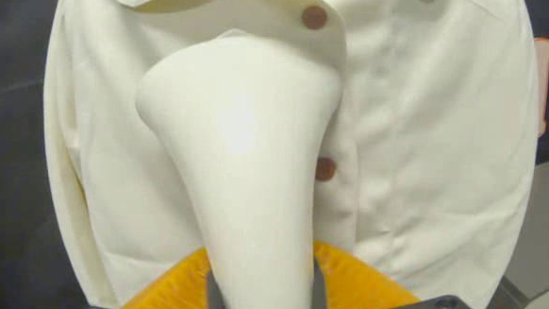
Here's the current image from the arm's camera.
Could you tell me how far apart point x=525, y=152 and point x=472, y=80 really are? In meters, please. Between point x=525, y=152 and point x=472, y=80, the distance is 0.086 meters.
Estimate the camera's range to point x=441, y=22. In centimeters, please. From the lens, point x=441, y=22 is about 16.2 centimeters away.
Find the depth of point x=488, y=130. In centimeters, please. Point x=488, y=130 sits 17.7 centimeters from the camera.
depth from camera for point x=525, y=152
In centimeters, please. Measured from the camera, point x=525, y=152 is 18.2 centimeters away.
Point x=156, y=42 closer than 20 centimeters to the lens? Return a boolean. True
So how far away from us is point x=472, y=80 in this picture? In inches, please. Point x=472, y=80 lies at roughly 6.7 inches from the camera.
